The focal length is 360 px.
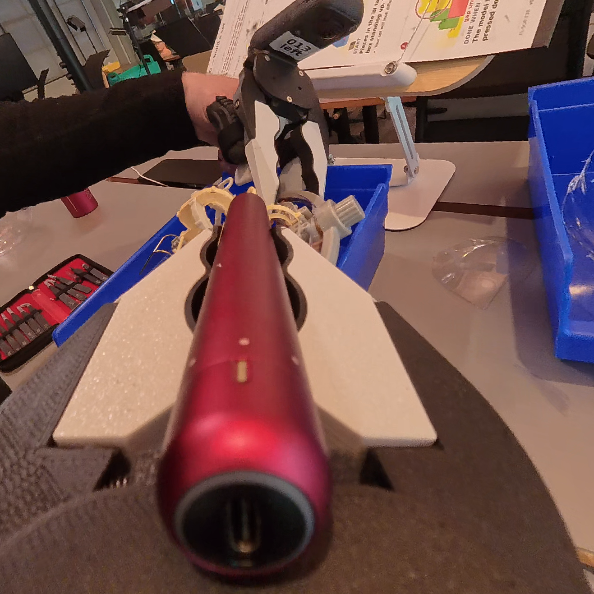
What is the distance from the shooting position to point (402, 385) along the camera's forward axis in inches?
3.09

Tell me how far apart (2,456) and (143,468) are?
2.4 centimetres

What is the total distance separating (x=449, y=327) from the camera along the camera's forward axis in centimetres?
34.3

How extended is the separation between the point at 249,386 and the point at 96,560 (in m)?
0.028

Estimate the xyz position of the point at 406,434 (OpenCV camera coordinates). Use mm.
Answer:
(18, 23, 70)

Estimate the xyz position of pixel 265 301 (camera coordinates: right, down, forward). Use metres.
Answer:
(-0.007, 0.000, 0.074)

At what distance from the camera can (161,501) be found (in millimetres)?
47

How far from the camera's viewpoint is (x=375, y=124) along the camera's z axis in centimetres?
207.6

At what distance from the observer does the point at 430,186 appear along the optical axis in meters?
0.492

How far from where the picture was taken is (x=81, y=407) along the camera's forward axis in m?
0.065

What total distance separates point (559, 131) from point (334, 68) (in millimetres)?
252

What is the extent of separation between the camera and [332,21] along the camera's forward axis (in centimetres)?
27.5

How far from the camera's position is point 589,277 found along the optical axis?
34.2cm

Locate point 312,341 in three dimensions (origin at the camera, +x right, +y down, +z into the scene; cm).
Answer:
(0.2, 0.9, 8.5)

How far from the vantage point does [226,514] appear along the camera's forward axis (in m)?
0.046

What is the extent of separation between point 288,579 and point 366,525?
0.49 inches

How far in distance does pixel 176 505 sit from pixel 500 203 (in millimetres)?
486

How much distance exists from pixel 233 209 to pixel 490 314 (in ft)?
0.915
